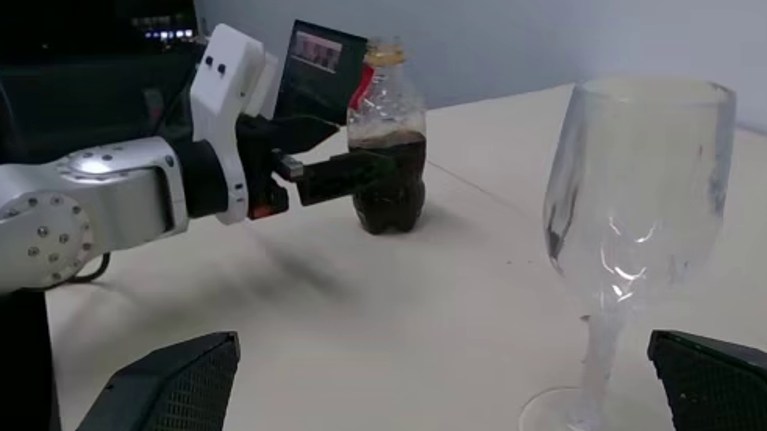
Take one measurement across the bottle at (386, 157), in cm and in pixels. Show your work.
True size ≈ 14.4 cm
Edge pixels: (386, 44), (386, 230)
Size in the image = 230 - 44 = 186 px
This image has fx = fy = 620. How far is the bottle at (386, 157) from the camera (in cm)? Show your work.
Distance from the camera = focal length · true size / size in the image = 620 · 14.4 / 186 = 48.0 cm
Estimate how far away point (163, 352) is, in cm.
8.8
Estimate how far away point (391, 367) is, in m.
0.367
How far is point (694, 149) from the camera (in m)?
0.213
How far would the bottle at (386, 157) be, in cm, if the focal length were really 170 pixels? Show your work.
Distance from the camera = focal length · true size / size in the image = 170 · 14.4 / 186 = 13.2 cm
